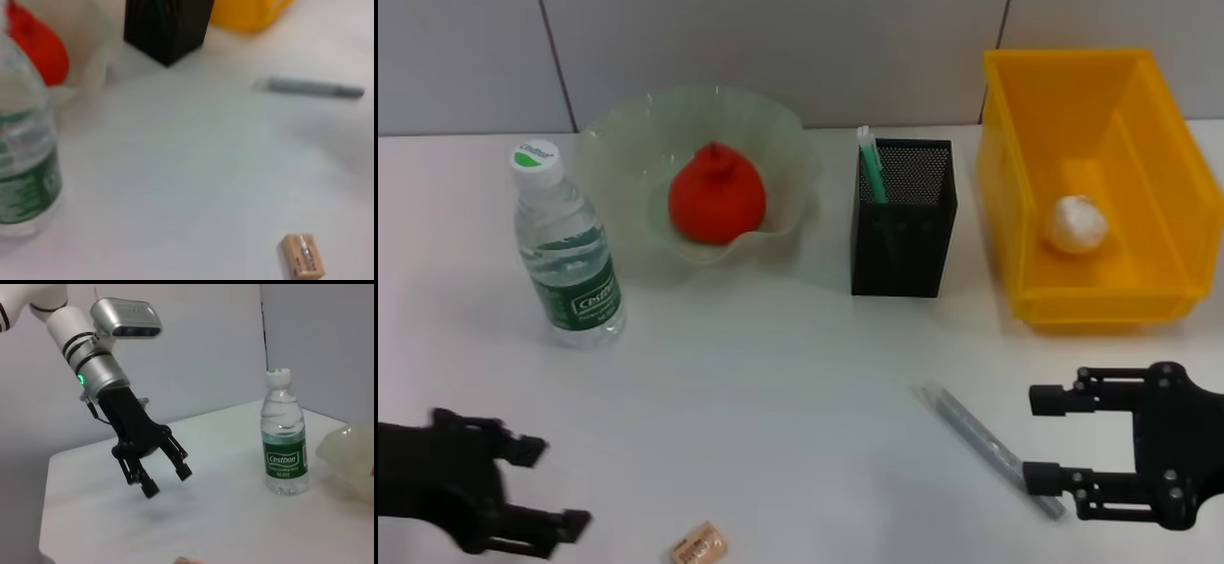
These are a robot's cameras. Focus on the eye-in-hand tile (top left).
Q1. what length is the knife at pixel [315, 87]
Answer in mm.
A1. 127 millimeters

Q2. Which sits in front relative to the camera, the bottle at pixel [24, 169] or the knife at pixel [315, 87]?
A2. the bottle

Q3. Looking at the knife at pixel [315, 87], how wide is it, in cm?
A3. 1.8 centimeters

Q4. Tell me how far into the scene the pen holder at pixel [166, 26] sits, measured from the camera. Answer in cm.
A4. 37.6 centimeters

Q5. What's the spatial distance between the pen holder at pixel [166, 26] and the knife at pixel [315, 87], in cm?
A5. 18.4 centimeters

